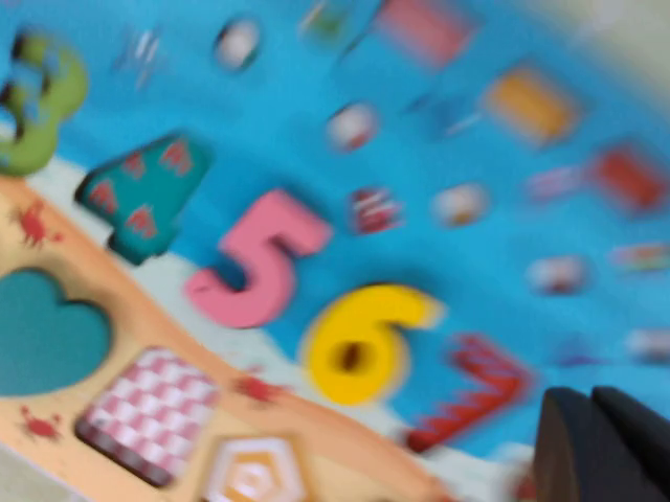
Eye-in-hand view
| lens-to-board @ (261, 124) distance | 0.172 m. |
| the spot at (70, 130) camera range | 0.173 m. |
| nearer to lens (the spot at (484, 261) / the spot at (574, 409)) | The spot at (574, 409). |
